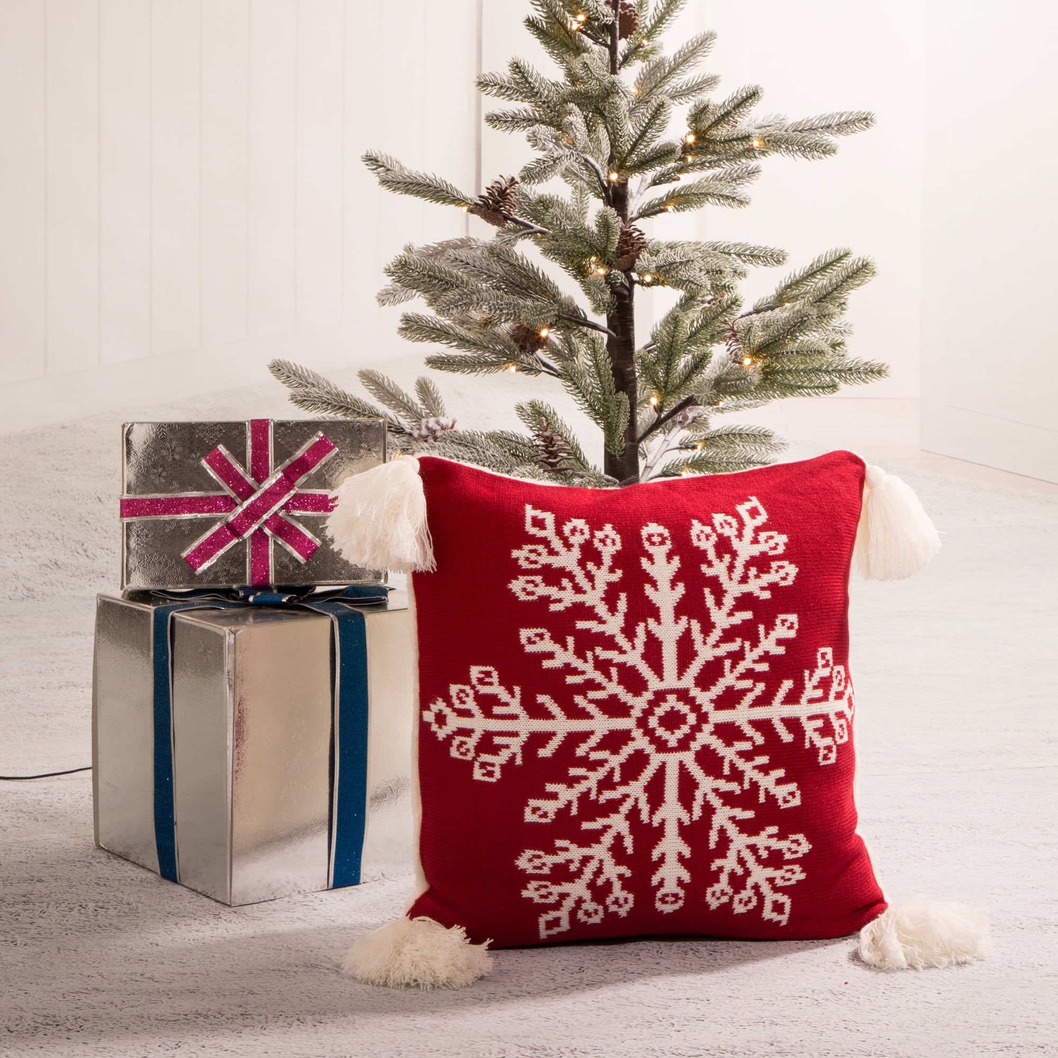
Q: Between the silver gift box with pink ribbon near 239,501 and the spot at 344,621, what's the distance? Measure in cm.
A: About 18.5 centimeters.
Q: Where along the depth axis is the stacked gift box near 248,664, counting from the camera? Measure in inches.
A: 82.6 inches, roughly.
